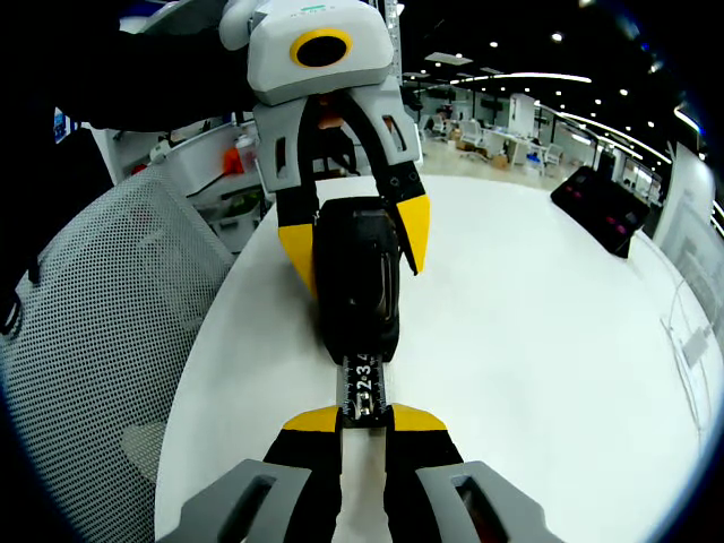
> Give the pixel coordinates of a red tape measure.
I can't answer that: there isn't a red tape measure in the photo.
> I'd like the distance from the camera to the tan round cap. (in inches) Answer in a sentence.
I don't see the tan round cap anywhere in the frame.
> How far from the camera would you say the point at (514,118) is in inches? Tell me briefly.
About 133.3 inches.
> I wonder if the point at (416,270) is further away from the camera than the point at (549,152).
no
